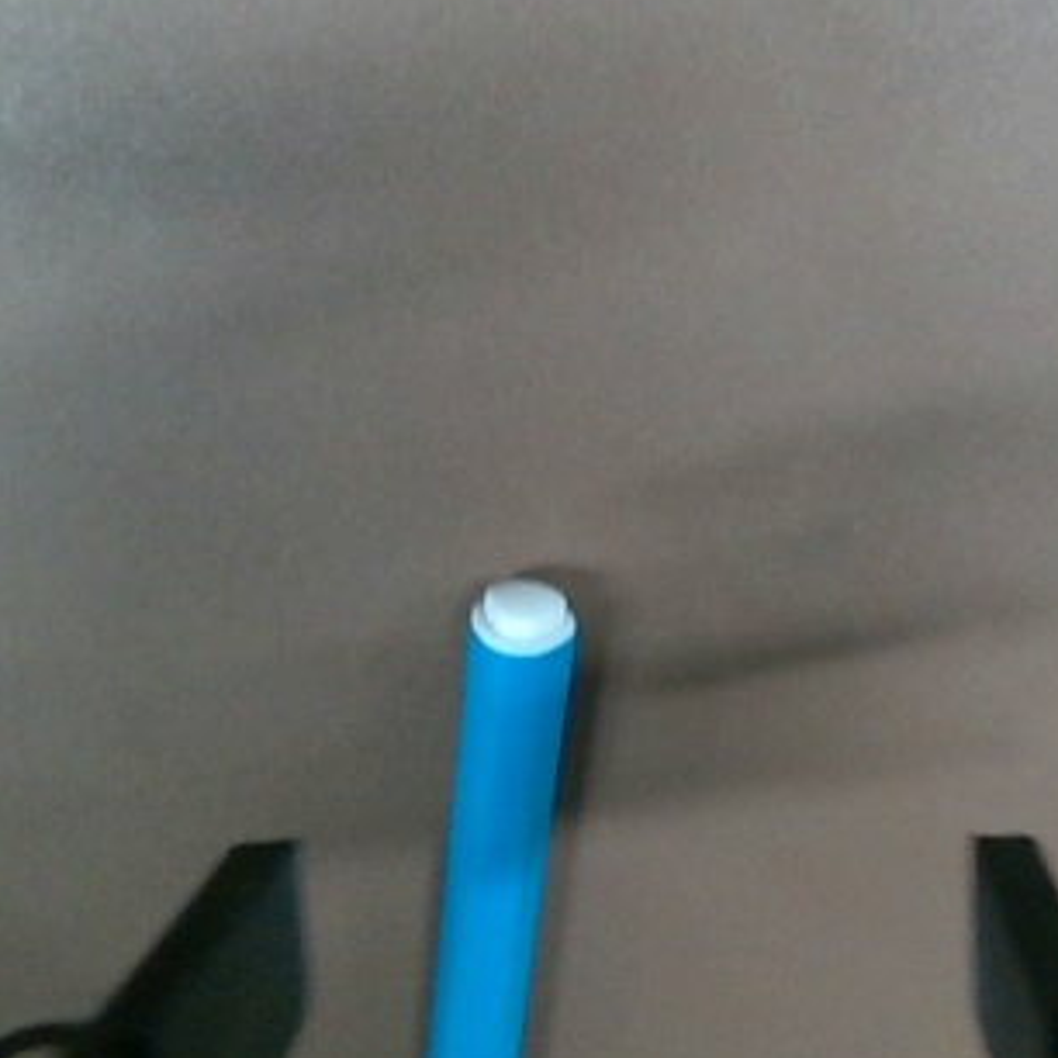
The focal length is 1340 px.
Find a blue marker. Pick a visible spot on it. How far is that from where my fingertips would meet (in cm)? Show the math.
Where the fingertips would meet: pixel (635, 879), depth: about 16.4 cm
Blue marker: pixel (520, 662), depth: about 19.3 cm
Forward = object depth - fingertip depth = 19.3 - 16.4 = 2.9 cm
Right of the fingertips: about -1.8 cm
Down from the fingertips: about -2.1 cm
Distance = sqrt(forward^2 + right^2 + down^2) = sqrt(2.9^2 + (-1.8)^2 + (-2.1)^2) = 4.0 cm
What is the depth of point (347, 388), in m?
0.194
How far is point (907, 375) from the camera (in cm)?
19.2
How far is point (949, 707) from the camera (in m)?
0.209
